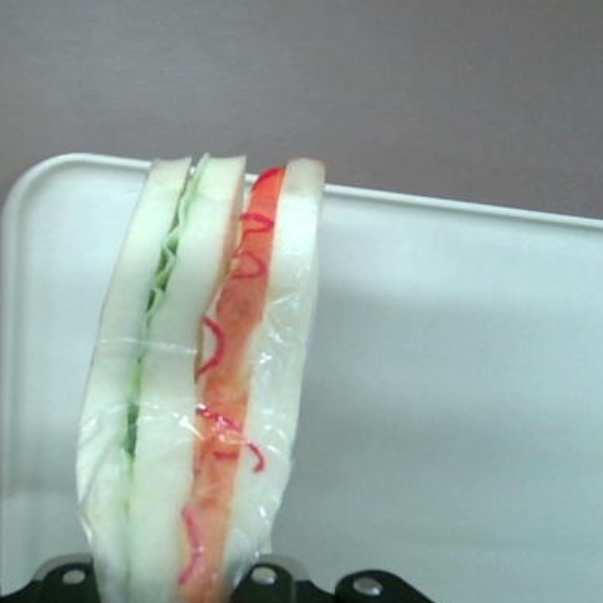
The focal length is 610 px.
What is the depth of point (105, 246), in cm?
27.7
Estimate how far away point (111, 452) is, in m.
0.126
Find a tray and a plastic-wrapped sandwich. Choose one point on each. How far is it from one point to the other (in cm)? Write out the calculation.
Tray: pixel (508, 444), depth ≈ 29.8 cm
Plastic-wrapped sandwich: pixel (189, 413), depth ≈ 12.9 cm
Difference across the image ≈ 15.2 cm
Depth difference = 29.8 - 12.9 = 16.9 cm
Straight-line distance = √(difference across the image² + depth difference²) = √(15.2² + 16.9²) = 22.7 cm
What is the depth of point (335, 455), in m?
0.299
